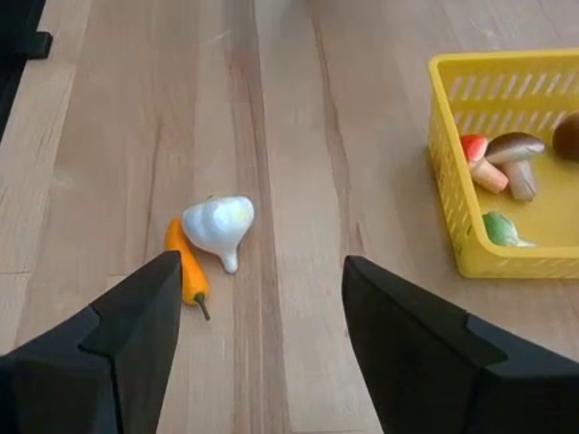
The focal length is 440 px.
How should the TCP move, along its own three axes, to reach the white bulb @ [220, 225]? Left: 0.5 in / down: 1.3 in / forward: 4.0 in.
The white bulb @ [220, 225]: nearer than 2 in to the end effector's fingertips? Nope.
